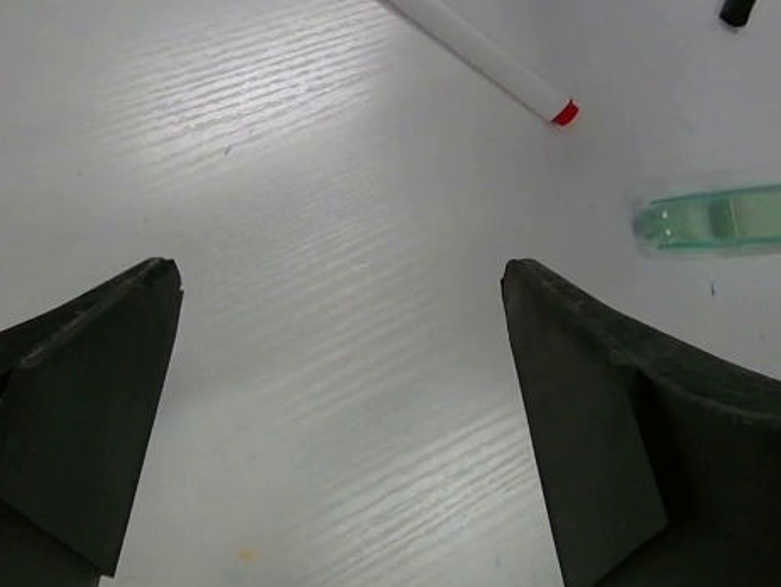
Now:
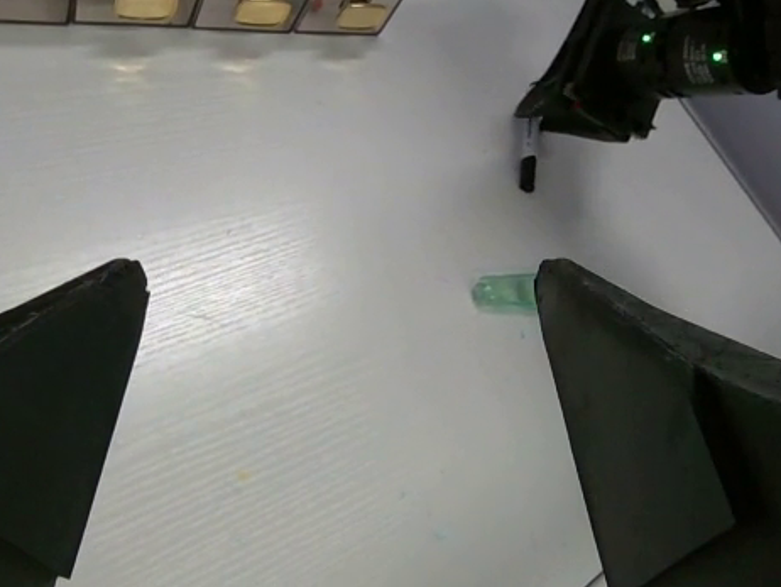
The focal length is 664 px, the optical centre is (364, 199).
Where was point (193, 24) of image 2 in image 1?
out of view
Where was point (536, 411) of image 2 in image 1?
hidden
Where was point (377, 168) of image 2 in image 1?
[489, 8]
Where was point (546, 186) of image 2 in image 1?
[780, 19]
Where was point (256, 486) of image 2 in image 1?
[268, 570]
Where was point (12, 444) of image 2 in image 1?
on the gripper
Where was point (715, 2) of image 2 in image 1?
moved
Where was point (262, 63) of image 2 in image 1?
out of view
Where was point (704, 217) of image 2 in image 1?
out of view
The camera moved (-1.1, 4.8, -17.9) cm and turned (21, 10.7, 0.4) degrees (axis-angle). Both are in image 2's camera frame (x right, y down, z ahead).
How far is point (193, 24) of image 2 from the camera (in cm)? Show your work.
In image 1: out of view, so can't triangulate
Estimated depth ≈ 45.6 cm
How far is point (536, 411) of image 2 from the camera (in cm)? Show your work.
In image 1: hidden, so can't triangulate
Estimated depth ≈ 42.2 cm
